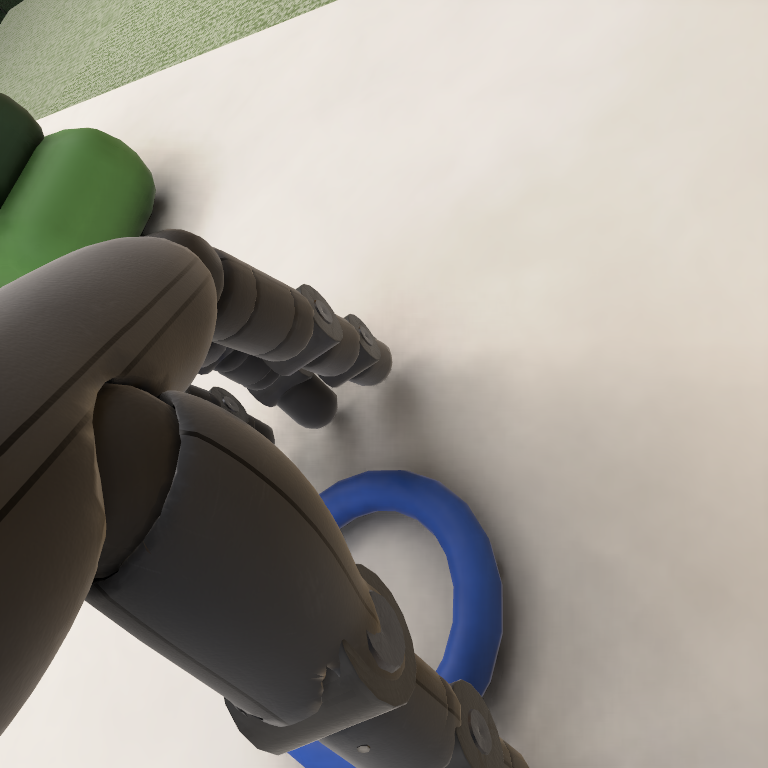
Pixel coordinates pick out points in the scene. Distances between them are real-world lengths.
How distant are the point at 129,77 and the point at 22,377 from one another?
101.8 centimetres

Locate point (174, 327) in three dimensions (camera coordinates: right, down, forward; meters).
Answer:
(-0.032, -0.009, 0.105)

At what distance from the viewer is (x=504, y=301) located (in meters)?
0.212

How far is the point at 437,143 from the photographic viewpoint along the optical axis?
265mm

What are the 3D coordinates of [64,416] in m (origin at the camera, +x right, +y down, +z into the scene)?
(-0.035, 0.004, 0.075)

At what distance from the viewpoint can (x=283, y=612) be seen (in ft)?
0.299

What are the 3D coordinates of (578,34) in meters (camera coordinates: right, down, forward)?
(0.069, -0.123, 0.246)

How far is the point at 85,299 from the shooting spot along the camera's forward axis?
0.093 metres

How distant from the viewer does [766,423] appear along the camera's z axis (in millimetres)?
154

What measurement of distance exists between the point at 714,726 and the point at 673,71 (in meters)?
0.182

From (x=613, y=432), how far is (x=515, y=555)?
3.9cm

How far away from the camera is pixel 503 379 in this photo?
19.9cm

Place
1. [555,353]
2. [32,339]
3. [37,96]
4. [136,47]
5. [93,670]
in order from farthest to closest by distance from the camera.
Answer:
[37,96]
[136,47]
[93,670]
[555,353]
[32,339]

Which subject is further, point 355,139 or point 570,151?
point 355,139

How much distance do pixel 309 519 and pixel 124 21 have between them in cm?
121.0

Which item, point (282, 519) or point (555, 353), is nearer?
point (282, 519)

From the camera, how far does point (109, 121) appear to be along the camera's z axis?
1.607ft

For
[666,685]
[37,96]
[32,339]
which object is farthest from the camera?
[37,96]

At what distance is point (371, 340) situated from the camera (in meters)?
0.200

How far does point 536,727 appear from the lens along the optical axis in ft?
0.504

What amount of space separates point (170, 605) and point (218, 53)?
1.383 feet

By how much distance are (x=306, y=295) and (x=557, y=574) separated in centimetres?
9.1

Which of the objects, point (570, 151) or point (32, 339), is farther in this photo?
point (570, 151)
